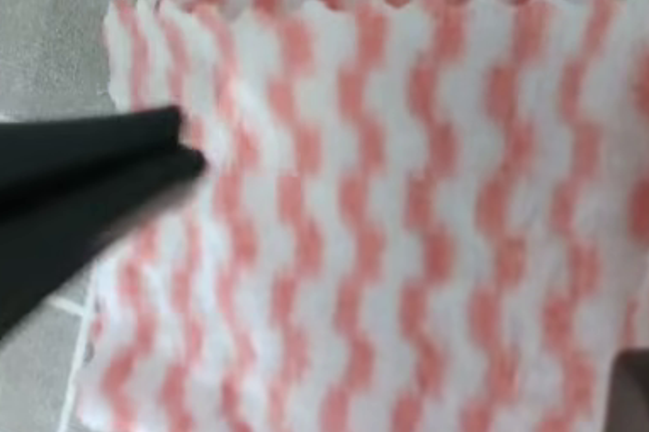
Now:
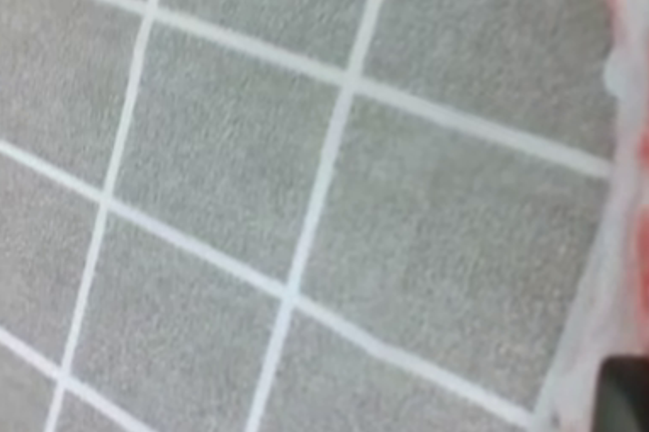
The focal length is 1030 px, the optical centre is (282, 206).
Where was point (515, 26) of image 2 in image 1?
[57, 69]
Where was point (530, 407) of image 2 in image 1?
[85, 303]
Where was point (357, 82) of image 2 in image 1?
out of view
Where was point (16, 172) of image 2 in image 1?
out of view
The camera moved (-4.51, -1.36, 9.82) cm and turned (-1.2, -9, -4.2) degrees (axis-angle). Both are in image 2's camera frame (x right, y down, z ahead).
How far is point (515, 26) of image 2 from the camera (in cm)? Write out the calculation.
In image 1: (57, 69)
Lens distortion: small
Without the rotation = (57, 69) rotated by (1.2, 9, 4.2) degrees = (233, 40)
Disparity in x = 233 - 515 = -282 px
Pixels from centre = 233 - 282 = -49 px
Depth = (focal length * move right - pixels from centre * move ahead) / disparity = (1030 * (-4.51) - (-49) * 9.82) / (-282) = (-4645.3 - (-481.18)) / (-282) = -4164.12 / (-282) = 14.8 cm
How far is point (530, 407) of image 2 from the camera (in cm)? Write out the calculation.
In image 1: (85, 303)
Lens distortion: small
Without the rotation = (85, 303) rotated by (1.2, 9, 4.2) degrees = (244, 271)
Disparity in x = 244 - 530 = -286 px
Pixels from centre = 244 - 282 = -38 px
Depth = (focal length * move right - pixels from centre * move ahead) / disparity = (1030 * (-4.51) - (-38) * 9.82) / (-286) = (-4645.3 - (-373.16)) / (-286) = -4272.14 / (-286) = 14.9 cm
